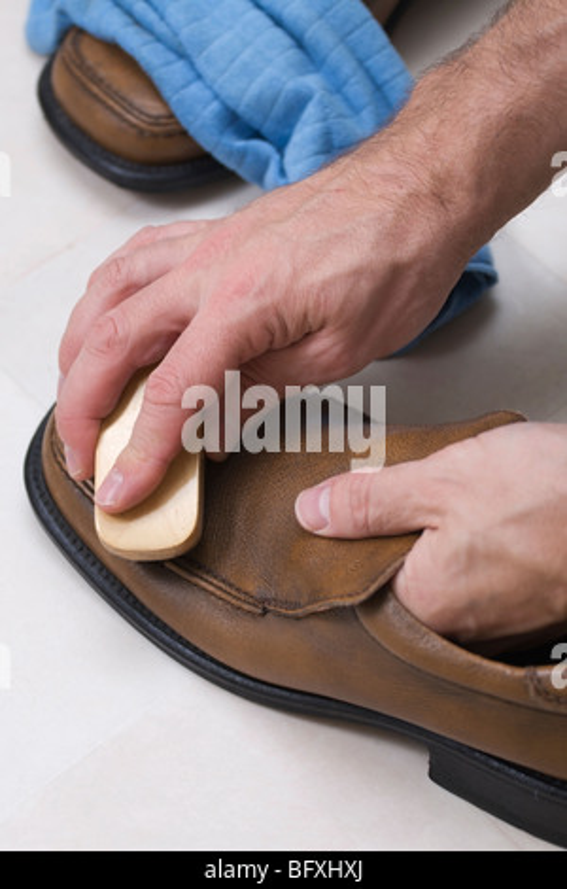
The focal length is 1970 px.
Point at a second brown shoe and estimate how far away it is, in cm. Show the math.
Position in the image: (120, 120)
Endpoints: (53, 57), (195, 186)
Size in the image = √((195 − 53)² + (186 − 57)²) = 192 px
True size ≈ 8.5 cm
Depth = focal length × true size / size in the image = 1970 × 8.5 / 192 = 87.2 cm
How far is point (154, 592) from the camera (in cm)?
73.9
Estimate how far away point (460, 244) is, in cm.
72.8
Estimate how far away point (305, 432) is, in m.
0.736
